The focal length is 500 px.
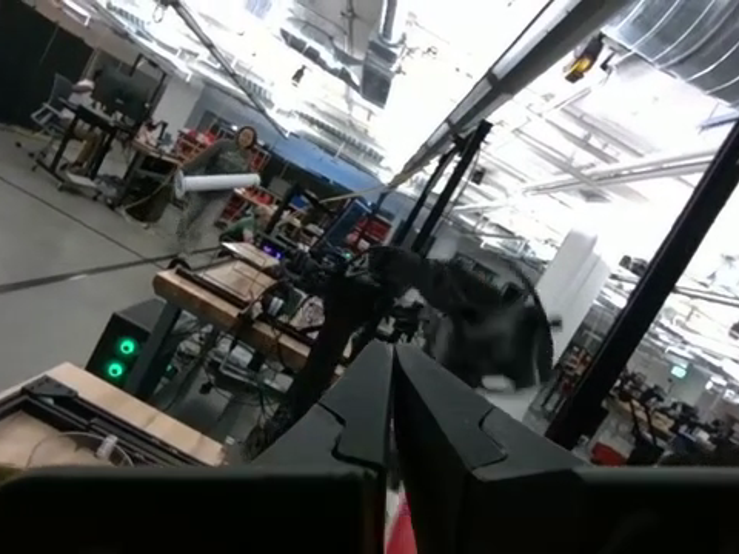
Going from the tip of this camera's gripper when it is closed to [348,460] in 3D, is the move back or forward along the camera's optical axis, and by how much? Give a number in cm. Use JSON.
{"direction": "back", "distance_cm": 5.1}

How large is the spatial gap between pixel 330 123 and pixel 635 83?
293.3 cm

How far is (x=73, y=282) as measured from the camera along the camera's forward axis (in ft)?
11.35

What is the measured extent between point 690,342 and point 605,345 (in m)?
5.00

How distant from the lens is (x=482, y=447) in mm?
62

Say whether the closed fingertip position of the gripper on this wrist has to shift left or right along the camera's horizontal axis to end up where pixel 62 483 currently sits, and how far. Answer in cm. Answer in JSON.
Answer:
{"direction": "left", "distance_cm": 2.7}

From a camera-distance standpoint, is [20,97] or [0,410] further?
[20,97]

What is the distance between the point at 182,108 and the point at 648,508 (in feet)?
19.70

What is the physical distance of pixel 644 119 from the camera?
3.62m

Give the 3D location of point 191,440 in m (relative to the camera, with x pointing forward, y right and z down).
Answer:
(0.867, -0.315, 0.290)

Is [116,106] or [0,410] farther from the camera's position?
[116,106]

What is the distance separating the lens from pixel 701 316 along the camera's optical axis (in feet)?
15.66

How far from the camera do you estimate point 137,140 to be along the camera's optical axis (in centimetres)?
523.9

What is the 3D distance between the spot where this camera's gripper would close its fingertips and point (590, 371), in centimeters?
69.9

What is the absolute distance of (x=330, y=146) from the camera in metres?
5.34

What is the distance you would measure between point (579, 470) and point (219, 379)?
9.624 feet

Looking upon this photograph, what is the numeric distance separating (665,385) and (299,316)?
438.9 cm

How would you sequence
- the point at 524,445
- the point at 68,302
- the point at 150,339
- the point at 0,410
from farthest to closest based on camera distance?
the point at 68,302 > the point at 150,339 > the point at 0,410 > the point at 524,445

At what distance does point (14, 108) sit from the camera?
4946mm

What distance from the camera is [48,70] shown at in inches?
197.38

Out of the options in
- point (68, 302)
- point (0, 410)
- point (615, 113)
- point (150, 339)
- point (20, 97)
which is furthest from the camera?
point (20, 97)

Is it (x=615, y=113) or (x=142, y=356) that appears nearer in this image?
(x=142, y=356)

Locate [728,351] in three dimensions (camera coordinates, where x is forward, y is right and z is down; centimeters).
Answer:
(468.8, 333.0, 69.3)

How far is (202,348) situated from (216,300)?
920mm

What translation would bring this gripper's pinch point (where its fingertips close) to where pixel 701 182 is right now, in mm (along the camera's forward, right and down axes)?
(603, 460, -153)

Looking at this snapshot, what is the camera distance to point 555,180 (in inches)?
189.41

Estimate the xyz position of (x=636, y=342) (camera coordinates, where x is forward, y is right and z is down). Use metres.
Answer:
(0.709, 0.374, 0.092)
